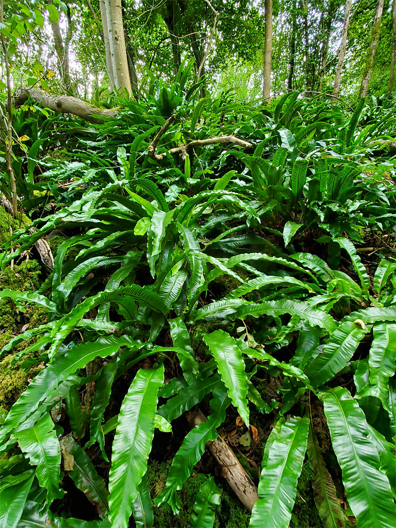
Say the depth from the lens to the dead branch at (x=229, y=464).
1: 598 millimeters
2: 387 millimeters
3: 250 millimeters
1
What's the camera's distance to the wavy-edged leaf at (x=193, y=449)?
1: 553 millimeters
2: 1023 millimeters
1
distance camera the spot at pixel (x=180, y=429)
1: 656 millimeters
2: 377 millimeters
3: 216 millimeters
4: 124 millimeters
1
